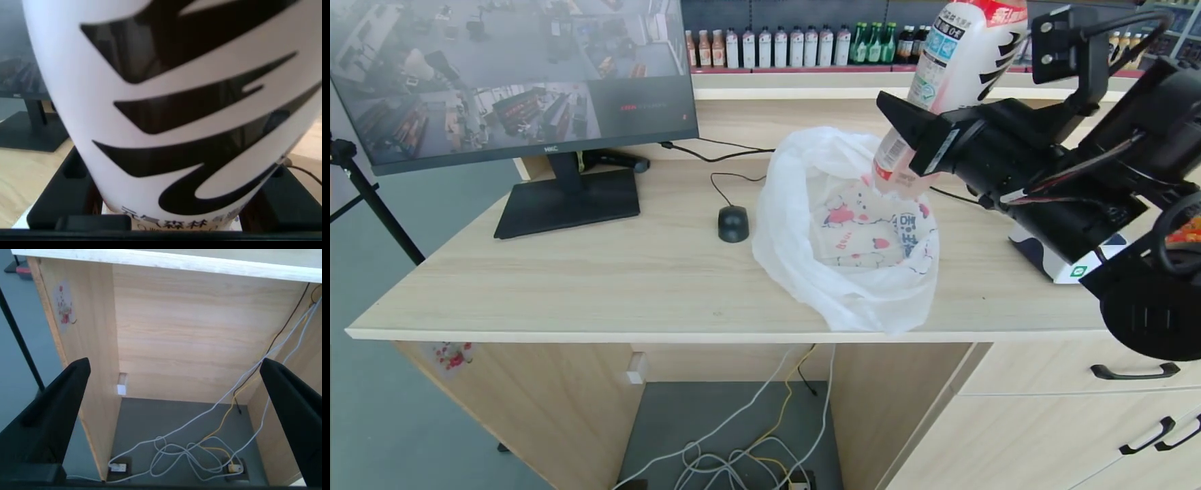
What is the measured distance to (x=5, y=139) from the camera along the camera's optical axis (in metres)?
0.52

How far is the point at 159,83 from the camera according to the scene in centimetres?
4.4

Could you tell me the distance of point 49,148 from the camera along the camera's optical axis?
1.603 ft

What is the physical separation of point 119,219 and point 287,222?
0.05 m

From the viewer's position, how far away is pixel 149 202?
0.07 m

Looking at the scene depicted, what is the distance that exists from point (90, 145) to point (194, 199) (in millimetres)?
35

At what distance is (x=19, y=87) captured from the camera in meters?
0.51

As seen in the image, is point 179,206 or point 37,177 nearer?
point 179,206

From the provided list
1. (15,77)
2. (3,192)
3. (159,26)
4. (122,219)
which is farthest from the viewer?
(15,77)

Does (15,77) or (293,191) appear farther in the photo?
(15,77)

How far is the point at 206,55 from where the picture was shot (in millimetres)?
42

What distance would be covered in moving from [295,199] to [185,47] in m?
0.06

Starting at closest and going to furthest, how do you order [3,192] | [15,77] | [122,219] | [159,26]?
[159,26] → [122,219] → [3,192] → [15,77]

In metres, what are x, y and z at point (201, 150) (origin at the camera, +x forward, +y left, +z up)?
(0.054, -0.010, -0.007)

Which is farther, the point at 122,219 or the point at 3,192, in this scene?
the point at 3,192

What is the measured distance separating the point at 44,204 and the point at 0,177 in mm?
451

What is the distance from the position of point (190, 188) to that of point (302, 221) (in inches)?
1.38

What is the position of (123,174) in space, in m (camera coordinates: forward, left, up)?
(0.063, 0.011, -0.016)

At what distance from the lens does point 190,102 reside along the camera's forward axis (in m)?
0.05

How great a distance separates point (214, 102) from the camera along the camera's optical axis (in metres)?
0.05

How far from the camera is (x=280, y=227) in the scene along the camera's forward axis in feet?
0.22

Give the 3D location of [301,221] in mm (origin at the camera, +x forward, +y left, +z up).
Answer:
(66, -41, -30)
